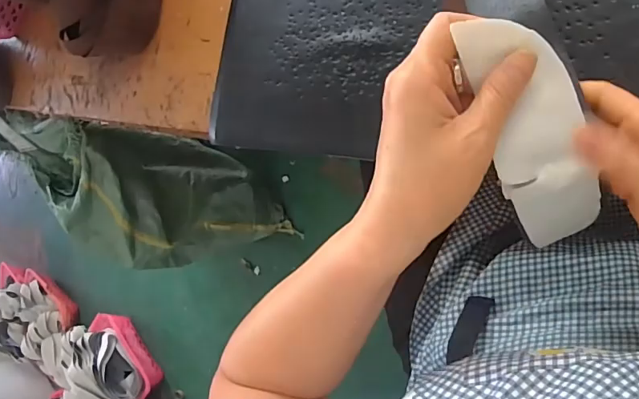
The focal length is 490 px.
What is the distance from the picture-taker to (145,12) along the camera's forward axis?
558 millimetres

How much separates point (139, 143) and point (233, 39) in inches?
27.67

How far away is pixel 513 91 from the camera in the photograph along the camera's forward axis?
0.237m

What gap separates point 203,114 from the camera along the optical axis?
529 millimetres

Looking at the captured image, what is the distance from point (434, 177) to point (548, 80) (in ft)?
0.277

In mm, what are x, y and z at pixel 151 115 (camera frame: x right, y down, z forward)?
(-211, -95, 580)

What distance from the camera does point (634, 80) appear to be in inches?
11.79

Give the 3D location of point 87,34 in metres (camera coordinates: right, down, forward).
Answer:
(-0.302, -0.186, 0.544)

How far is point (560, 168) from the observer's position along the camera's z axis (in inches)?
10.01

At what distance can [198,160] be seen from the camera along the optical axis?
1.186 meters

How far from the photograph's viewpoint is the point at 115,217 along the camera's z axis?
92.0 cm

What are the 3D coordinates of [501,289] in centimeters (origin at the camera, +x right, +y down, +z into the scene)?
(15.9, 8.4, 41.8)

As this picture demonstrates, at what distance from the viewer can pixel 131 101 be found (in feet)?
1.978

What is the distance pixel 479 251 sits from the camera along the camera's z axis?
1.539 ft
